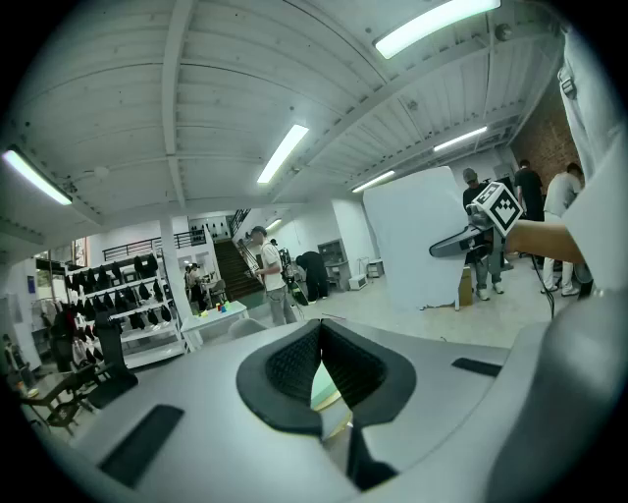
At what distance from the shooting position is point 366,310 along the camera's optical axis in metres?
2.307

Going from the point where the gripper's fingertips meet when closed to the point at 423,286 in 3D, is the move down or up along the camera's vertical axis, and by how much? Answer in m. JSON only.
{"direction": "down", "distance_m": 0.031}

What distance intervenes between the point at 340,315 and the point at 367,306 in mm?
525

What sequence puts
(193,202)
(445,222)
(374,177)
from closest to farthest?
(445,222)
(193,202)
(374,177)

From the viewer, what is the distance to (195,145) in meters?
1.337

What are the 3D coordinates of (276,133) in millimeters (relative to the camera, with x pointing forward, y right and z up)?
(1663, -533, 1575)

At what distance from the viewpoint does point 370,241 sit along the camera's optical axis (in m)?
4.589

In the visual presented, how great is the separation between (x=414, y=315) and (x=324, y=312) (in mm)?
1564

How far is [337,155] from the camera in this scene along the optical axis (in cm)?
258.4

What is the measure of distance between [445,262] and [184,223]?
9.411 m

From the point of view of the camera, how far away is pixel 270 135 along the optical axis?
5.457 feet

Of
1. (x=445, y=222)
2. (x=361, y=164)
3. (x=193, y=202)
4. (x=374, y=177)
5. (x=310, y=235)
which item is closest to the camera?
(x=445, y=222)

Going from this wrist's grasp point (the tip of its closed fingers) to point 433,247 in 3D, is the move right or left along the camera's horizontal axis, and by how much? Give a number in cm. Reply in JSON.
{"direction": "right", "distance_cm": 23.6}

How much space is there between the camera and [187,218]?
6432mm

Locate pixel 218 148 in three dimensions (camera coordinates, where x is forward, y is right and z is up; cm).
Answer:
(156.5, -131.9, 137.0)

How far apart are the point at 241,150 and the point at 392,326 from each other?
318.4 centimetres

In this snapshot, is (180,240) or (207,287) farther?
(180,240)

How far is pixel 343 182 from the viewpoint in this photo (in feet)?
13.028

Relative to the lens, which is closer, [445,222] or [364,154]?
[445,222]

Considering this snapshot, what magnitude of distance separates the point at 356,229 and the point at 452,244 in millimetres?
4162

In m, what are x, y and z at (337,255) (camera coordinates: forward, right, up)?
(3.916, 0.566, -0.160)

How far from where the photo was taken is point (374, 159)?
2.984 meters

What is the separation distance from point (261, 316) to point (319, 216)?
3.028m

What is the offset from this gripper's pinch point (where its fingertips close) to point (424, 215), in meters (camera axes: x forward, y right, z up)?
(0.165, 0.227, 0.128)

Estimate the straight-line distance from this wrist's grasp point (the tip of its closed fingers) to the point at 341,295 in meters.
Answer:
3.469

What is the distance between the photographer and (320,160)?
2.639 meters

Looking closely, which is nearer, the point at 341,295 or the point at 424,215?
the point at 424,215
